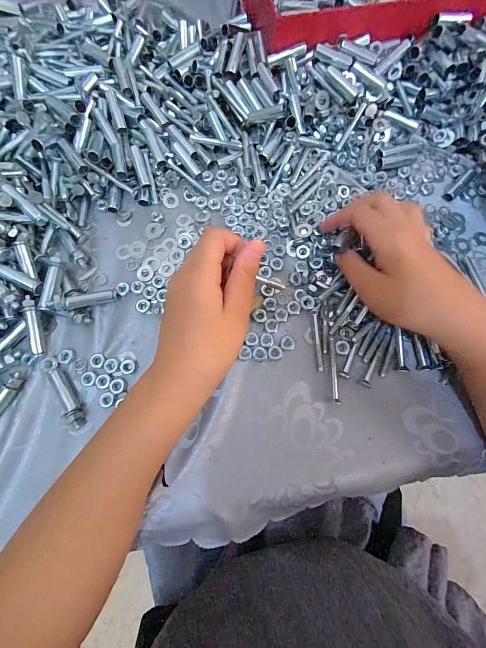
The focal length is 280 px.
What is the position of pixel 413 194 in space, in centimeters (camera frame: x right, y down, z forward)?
(18.1, -13.9, 29.3)

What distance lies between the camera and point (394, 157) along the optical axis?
0.293 m

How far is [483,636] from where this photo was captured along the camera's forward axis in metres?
0.339

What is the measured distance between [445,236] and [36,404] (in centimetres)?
41.5

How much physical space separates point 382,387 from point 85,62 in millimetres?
456

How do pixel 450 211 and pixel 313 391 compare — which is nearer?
pixel 313 391

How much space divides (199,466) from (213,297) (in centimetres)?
14.4

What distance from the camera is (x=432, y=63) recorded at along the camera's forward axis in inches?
11.04

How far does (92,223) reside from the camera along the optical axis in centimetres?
28.6

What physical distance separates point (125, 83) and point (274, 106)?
0.160 meters

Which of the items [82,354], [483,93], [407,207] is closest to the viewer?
[407,207]

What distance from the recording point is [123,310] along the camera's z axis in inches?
10.42

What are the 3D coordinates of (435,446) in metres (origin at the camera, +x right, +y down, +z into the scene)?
(0.163, 0.103, 0.243)

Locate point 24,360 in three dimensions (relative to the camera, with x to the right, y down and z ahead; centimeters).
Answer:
(-19.8, 3.2, 25.1)

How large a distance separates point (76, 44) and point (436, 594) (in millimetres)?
720

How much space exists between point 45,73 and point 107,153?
3.93 inches

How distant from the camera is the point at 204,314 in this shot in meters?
0.185

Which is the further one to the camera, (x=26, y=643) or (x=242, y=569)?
(x=242, y=569)

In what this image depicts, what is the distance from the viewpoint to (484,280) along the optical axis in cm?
26.7

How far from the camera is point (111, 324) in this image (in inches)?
10.32

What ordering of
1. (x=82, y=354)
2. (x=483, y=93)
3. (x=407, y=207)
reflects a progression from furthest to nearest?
(x=483, y=93)
(x=82, y=354)
(x=407, y=207)

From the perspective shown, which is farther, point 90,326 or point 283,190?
point 283,190

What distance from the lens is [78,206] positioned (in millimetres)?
286
